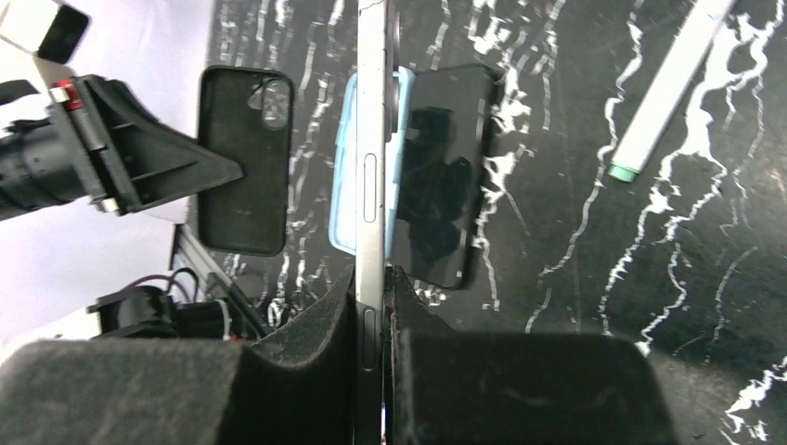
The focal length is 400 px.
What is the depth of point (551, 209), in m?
0.22
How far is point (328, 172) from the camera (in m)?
0.39
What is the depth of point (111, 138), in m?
0.29
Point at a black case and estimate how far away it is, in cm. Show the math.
Position in the image: (244, 158)
Opposite edges: (237, 253), (249, 68)
Apparent size = √((249 - 237)² + (253 - 68)²) = 185 px
Physical size ≈ 15.2 cm
Distance from the camera = focal length × physical size / apparent size = 400 × 15.2 / 185 = 32.9 cm
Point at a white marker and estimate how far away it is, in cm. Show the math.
Position in the image: (664, 93)
Opposite edges: (655, 78), (684, 94)
Apparent size = √((684 - 655)² + (94 - 78)²) = 33 px
Physical size ≈ 1.4 cm
Distance from the camera = focal length × physical size / apparent size = 400 × 1.4 / 33 = 17.0 cm
